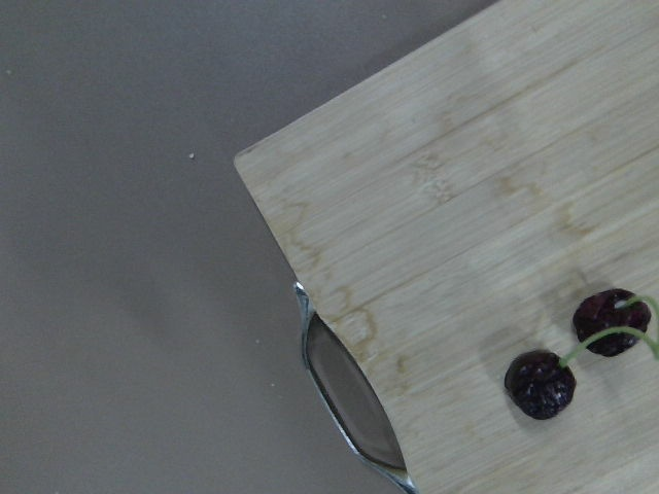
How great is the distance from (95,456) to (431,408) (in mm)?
171

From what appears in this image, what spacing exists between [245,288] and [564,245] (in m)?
0.14

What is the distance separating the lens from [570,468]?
20.1 centimetres

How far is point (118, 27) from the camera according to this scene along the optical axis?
229 mm

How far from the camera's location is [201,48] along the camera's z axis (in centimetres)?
22.6

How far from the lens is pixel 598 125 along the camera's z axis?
0.643 ft

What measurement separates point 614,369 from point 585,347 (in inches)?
1.03

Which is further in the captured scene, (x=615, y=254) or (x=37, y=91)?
(x=37, y=91)

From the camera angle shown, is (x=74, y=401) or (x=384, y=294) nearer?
(x=384, y=294)

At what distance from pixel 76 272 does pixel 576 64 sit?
0.25 m

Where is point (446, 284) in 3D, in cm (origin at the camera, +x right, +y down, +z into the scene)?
(4.9, 1.7, 20.3)

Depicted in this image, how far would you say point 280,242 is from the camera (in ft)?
0.69

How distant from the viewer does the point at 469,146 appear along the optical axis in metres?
0.20

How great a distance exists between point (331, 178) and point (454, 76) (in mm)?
67

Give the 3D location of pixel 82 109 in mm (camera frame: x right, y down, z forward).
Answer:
(-121, -66, 232)

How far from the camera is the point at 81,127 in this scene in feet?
0.76

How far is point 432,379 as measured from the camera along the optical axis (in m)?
0.20

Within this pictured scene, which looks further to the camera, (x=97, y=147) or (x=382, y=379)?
(x=97, y=147)

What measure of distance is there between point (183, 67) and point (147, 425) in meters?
0.18

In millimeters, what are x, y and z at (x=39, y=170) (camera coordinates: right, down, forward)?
(-144, -37, 235)

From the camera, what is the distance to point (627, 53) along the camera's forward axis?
7.65 inches
